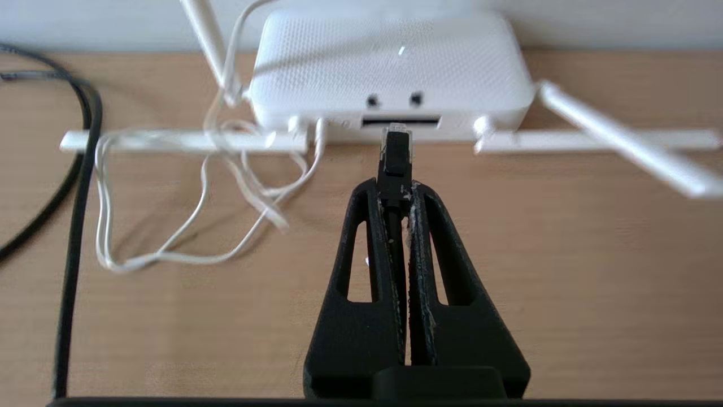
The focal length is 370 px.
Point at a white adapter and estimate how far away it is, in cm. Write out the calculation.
Pixel: (373, 71)
Endpoints: (253, 76), (530, 78)
Span in pixels = sqrt((530 - 253)**2 + (78 - 76)**2) = 277 px
Real span ~ 19.8 cm
Distance from the camera = focal length * real span / span in pixels = 370 * 19.8 / 277 = 26.4 cm
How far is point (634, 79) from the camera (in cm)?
34.5
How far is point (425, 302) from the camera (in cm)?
8.1
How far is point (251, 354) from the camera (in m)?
0.211
